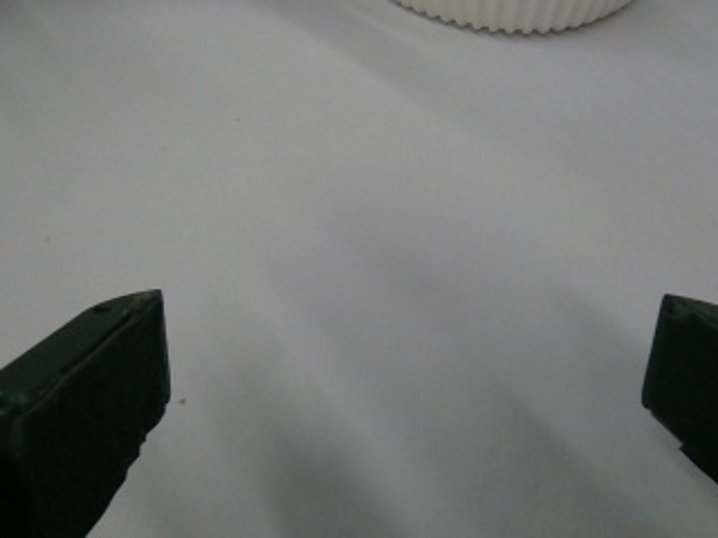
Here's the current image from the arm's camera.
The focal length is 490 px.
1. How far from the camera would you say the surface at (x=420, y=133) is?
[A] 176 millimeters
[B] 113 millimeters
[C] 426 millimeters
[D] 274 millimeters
A
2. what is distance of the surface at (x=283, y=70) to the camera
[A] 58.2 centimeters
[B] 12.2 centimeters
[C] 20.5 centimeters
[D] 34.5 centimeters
C
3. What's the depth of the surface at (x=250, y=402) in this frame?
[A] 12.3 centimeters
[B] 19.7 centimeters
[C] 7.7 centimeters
A
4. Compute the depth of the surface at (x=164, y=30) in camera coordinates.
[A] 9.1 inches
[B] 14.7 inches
A
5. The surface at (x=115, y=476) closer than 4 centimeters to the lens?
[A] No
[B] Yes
A
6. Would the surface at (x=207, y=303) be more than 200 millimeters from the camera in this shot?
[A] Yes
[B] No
B
